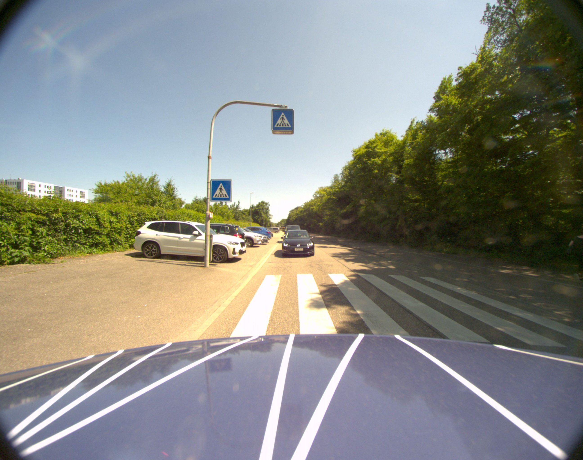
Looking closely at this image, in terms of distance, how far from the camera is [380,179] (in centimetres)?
2096

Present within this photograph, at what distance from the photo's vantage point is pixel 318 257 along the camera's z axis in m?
11.7

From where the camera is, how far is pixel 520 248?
10.4 metres

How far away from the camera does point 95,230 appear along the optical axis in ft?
28.2

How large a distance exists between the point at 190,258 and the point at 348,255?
9.06m

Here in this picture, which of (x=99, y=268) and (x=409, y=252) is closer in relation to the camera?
(x=99, y=268)

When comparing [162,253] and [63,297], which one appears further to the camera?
[162,253]

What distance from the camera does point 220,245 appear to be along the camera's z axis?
8347mm

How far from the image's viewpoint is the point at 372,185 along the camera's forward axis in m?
23.0

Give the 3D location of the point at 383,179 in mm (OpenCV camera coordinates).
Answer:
(9219, -5390, 20823)

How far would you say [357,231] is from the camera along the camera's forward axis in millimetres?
32544

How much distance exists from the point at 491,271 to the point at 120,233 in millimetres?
16302

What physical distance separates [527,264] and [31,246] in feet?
63.6

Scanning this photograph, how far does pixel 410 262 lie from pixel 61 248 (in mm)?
14768

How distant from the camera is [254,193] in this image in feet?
136

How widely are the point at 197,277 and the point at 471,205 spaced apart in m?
13.3

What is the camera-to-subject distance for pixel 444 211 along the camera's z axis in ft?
47.9

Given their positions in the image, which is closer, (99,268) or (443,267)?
(99,268)

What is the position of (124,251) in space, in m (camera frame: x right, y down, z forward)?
(-8.27, 0.96, 10.05)

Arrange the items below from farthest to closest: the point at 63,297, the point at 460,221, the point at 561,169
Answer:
the point at 460,221, the point at 561,169, the point at 63,297

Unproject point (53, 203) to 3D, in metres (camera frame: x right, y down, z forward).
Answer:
(-8.40, -1.01, 7.21)

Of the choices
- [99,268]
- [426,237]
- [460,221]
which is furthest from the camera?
[426,237]

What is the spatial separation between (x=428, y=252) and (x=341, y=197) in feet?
65.2
